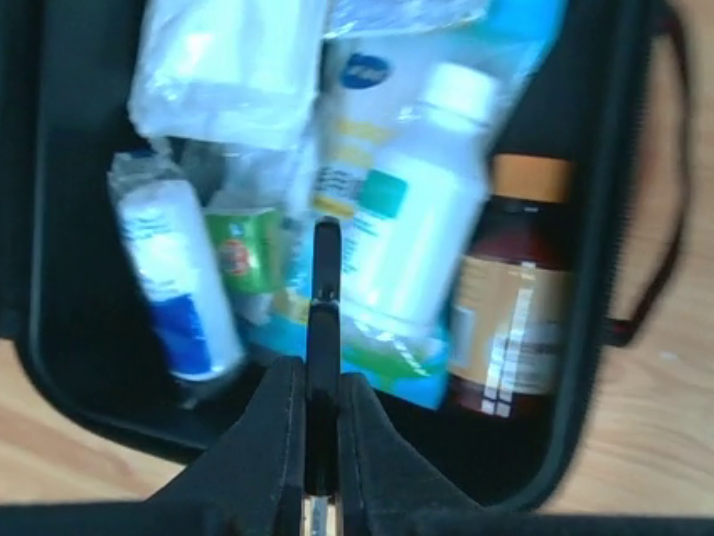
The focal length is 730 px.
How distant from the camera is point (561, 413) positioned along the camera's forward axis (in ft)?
0.780

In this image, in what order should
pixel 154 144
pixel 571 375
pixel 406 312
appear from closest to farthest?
1. pixel 571 375
2. pixel 406 312
3. pixel 154 144

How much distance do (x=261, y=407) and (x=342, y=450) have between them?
20 mm

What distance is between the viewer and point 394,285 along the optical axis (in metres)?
0.269

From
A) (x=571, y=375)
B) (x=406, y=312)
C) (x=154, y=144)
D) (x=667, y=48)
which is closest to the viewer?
(x=571, y=375)

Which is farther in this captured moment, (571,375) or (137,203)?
(137,203)

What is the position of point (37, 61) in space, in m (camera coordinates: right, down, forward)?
(-0.126, -0.081, 0.282)

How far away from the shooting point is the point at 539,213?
273 mm

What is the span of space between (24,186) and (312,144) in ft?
0.387

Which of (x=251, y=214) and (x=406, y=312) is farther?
(x=251, y=214)

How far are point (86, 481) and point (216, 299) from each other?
0.579ft

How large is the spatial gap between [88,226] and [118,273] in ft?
0.106

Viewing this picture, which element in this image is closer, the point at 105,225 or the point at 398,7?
the point at 398,7

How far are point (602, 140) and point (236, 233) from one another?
15.0 cm

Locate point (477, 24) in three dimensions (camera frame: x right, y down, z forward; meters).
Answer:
(0.046, -0.094, 0.286)

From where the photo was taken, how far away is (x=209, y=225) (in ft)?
1.008

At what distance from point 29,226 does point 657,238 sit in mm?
257

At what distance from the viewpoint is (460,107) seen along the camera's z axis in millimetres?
266

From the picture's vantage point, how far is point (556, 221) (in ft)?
0.895

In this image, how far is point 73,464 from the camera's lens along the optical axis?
1.322ft

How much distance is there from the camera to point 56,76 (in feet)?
0.956

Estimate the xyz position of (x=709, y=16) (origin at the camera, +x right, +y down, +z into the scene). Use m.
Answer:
(0.136, -0.097, 0.288)

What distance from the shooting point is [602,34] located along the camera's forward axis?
0.933 feet
